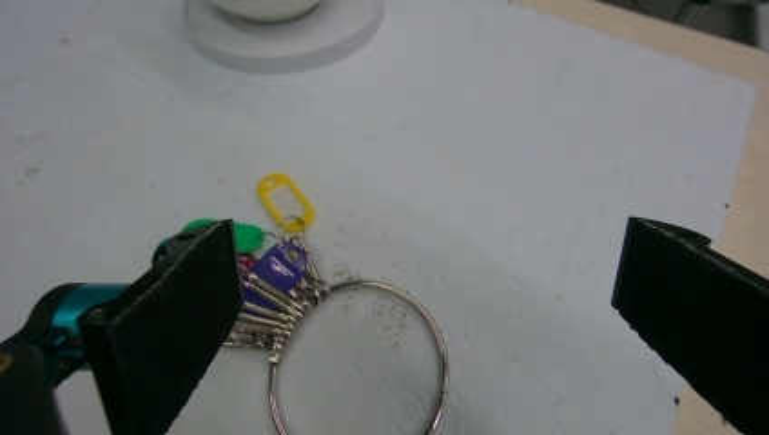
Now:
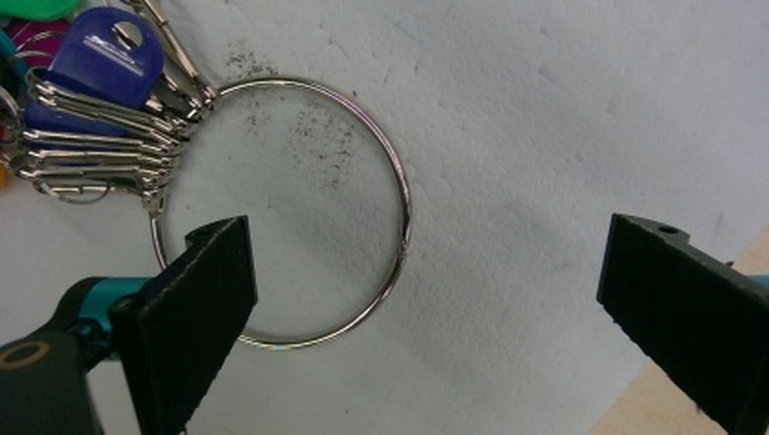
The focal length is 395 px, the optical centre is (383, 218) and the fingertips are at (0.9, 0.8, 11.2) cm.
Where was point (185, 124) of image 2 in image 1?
[308, 305]
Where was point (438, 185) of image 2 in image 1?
[463, 346]
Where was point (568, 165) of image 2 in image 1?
[543, 331]
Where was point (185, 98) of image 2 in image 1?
[311, 291]
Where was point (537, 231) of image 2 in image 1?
[534, 375]
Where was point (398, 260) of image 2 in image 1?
[440, 397]
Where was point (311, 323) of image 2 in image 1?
out of view
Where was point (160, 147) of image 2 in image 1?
[290, 318]
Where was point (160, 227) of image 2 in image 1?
[275, 374]
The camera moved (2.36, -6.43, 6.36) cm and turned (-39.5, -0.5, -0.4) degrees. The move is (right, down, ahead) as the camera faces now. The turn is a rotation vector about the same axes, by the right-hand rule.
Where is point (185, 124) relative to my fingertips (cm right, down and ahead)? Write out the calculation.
Match in image 1: (308, 305)
Lens distortion: small
Corrected for the turn = (308, 305) rotated by (39.5, 0.5, 0.4) degrees = (305, 16)
Parallax in x = 305 - 185 = 120 px
Pixels from centre = 305 - 383 = -78 px
Depth = (focal length · move right - pixels from centre · move ahead) / parallax = (395 · 2.36 - (-78) · 6.36) / 120 = (932.2 - (-496.08)) / 120 = 1428.28 / 120 = 11.9 cm
Right of the camera = (x - centre x) · depth / focal length = (185 - 383) · 11.9 / 395 = -6.0 cm
Down from the camera = (y - centre y) · depth / focal length = (124 - 218) · 11.9 / 395 = -2.8 cm
From the fingertips = (right, down, depth) - fingertips = (-6.0, -2.8, 11.9) - (0.9, 0.8, 11.2) = (-6.9, -3.6, 0.7) cm
Between the fingers? no
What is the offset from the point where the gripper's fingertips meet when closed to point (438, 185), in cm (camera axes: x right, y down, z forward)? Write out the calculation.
Match in image 1: (463, 346)
Lens distortion: small
Corrected for the turn = (463, 346) rotated by (39.5, 0.5, 0.4) degrees = (469, 63)
Parallax in y = 63 - 185 = -122 px
Pixels from centre = 63 - 218 = -155 px
Depth = (focal length · move down - pixels from centre · move ahead) / parallax = (395 · (-6.43) - (-155) · 6.36) / (-122) = (-2539.85 - (-985.8)) / (-122) = -1554.05 / (-122) = 12.7 cm
Right of the camera = (x - centre x) · depth / focal length = (438 - 383) · 12.7 / 395 = 1.8 cm
Down from the camera = (y - centre y) · depth / focal length = (185 - 218) · 12.7 / 395 = -1.1 cm
From the fingertips = (right, down, depth) - fingertips = (1.8, -1.1, 12.7) - (0.9, 0.8, 11.2) = (0.9, -1.9, 1.5) cm
Between the fingers? no
